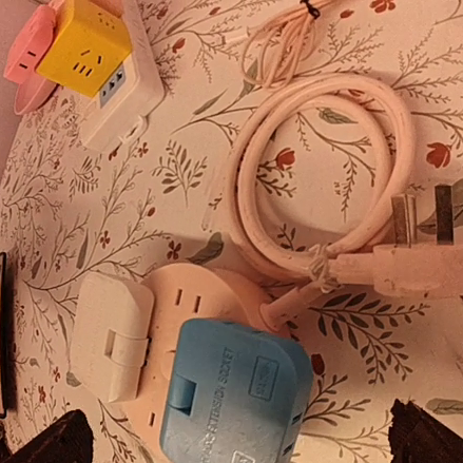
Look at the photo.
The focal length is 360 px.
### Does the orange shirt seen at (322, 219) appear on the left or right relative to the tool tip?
I can't find the orange shirt in this picture.

